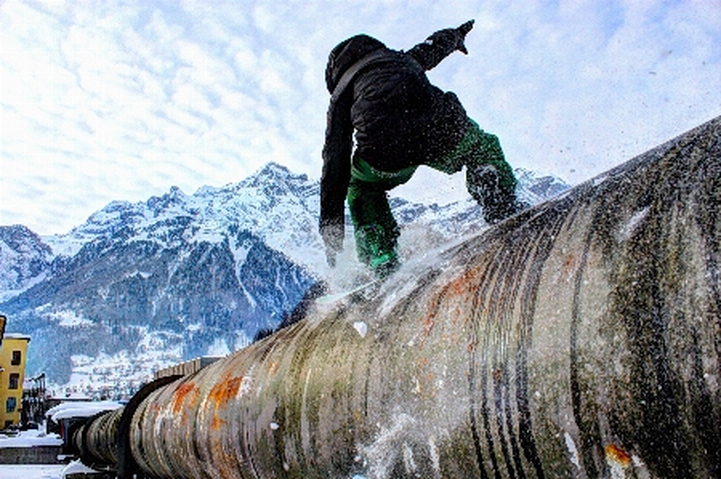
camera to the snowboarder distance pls About 383 centimetres
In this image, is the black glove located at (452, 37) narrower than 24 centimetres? Yes
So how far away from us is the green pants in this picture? About 430 centimetres
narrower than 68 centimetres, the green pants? Yes
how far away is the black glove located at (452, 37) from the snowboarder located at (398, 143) About 91 centimetres
